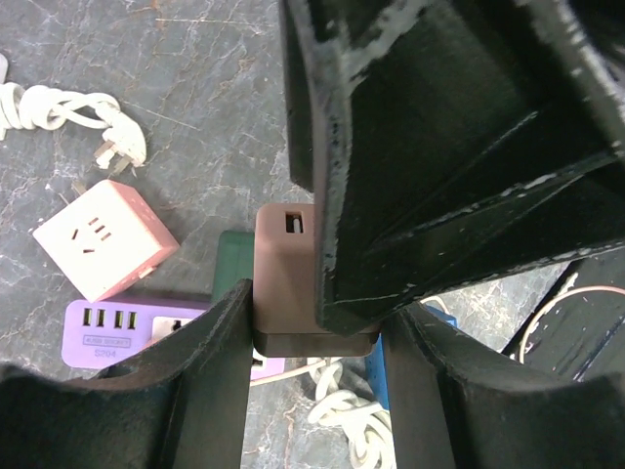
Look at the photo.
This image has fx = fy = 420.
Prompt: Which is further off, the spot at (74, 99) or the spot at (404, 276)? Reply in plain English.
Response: The spot at (74, 99) is farther.

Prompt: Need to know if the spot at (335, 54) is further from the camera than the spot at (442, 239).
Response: No

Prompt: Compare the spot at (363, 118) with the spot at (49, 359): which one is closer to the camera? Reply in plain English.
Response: That would be the spot at (363, 118).

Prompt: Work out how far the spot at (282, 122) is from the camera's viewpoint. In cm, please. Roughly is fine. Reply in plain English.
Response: 34 centimetres, roughly.

